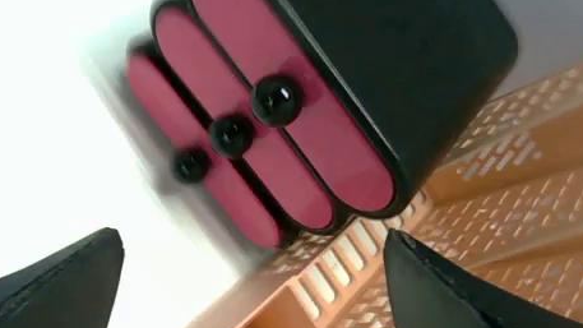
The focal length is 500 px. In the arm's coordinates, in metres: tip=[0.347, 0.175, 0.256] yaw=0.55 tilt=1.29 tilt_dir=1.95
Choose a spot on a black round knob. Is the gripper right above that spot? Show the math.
Black round knob: pixel (277, 102)
Where the gripper would land: (91, 314)
Gap right in the image ≈ 0.054 m
Gap up in the image ≈ 0.102 m
Image right, in the arm's axes = (cos(yaw), sin(yaw)) = (cos(0.55), sin(0.55)) = (0.853, 0.523)
Image up, in the arm's axes = (-sin(yaw), cos(yaw)) = (-0.523, 0.853)
Move = gap right · image right + gap up · image up = 0.054 · (0.853, 0.523) + 0.102 · (-0.523, 0.853) = (-0.007, 0.115) m
Goal = tip + move = (0.347, 0.175) + (-0.007, 0.115) = (0.340, 0.290) m
Distance to move = √((-0.007)² + 0.115²) = 0.115 m
Lined up (within 0.02 m)? 0.115 ≥ 0.02, so no
